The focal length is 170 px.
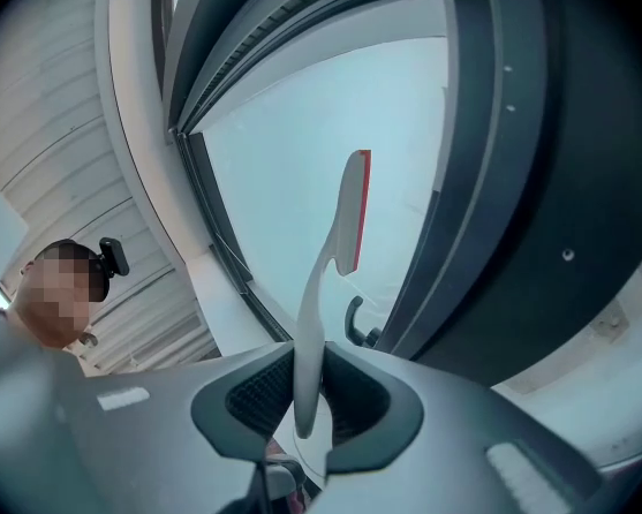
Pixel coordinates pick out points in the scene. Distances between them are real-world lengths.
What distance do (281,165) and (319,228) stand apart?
11.8 centimetres

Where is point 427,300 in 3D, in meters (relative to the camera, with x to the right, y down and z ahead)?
(0.062, 0.025, 0.092)

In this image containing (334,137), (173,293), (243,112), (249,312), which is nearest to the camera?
(334,137)

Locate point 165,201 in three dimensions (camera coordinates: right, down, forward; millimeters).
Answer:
(-1086, -392, 946)

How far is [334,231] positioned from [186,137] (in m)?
0.68

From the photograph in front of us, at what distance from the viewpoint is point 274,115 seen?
0.20 m

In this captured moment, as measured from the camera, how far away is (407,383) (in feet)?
0.18

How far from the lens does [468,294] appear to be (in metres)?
0.07

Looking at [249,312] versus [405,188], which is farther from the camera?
[249,312]

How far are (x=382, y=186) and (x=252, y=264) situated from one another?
0.74 m

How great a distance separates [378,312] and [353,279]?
0.06 metres

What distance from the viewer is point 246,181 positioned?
387 mm

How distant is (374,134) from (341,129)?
0.04 m

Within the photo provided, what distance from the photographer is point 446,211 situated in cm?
6.5

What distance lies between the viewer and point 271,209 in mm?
353

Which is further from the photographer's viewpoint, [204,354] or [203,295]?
[204,354]

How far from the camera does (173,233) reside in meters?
1.08

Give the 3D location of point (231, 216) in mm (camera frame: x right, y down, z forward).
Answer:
(-376, -172, 673)

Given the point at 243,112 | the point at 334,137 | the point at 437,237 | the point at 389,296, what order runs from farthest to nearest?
the point at 243,112 > the point at 389,296 > the point at 334,137 > the point at 437,237

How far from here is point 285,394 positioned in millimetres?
82

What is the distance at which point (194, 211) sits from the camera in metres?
1.12

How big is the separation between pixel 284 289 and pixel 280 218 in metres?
0.32
